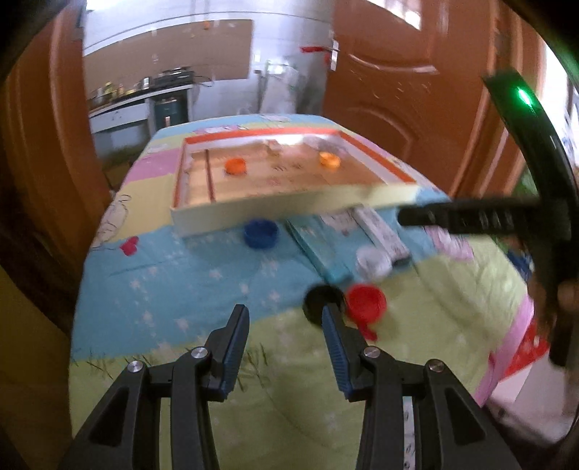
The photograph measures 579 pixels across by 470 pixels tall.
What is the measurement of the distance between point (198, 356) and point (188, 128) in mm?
587

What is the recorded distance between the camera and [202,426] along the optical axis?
0.145 feet

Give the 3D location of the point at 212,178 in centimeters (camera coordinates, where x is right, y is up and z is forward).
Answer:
(-9.8, 9.7, 26.6)

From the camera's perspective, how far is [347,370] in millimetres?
72

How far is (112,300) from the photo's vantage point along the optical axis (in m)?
0.134

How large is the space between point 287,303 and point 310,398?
0.069 meters

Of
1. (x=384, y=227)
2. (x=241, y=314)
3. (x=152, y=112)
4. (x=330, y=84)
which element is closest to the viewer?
(x=241, y=314)

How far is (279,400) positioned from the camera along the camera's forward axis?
10.7 cm

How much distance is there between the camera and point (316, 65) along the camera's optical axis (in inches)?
52.95

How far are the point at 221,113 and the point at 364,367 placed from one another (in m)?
2.181

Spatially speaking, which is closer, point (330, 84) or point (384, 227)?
point (384, 227)

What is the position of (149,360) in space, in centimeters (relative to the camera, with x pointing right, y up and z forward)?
(-8.9, -6.9, 11.0)

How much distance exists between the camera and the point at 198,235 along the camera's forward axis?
0.195m

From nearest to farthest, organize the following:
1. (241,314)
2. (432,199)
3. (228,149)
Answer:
(241,314) → (432,199) → (228,149)

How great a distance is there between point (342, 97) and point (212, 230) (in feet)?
3.332

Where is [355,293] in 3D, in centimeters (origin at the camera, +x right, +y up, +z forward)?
(4.9, -2.9, 15.4)

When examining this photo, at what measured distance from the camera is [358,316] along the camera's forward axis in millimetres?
142

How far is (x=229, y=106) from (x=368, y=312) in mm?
2142

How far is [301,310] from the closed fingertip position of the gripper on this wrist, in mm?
26

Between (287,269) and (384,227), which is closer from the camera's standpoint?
(287,269)

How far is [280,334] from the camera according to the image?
5.44 inches

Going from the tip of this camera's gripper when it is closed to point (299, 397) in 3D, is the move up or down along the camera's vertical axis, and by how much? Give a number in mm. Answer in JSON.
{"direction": "down", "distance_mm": 49}

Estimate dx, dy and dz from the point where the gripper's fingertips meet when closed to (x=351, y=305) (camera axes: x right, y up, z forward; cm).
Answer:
(4.4, -0.2, 1.7)

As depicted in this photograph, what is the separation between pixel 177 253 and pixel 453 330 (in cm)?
24.9

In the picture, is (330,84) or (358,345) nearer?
(358,345)

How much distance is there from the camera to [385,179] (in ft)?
1.016

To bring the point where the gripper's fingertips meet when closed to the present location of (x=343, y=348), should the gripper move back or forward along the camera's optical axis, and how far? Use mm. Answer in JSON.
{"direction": "back", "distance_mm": 48}
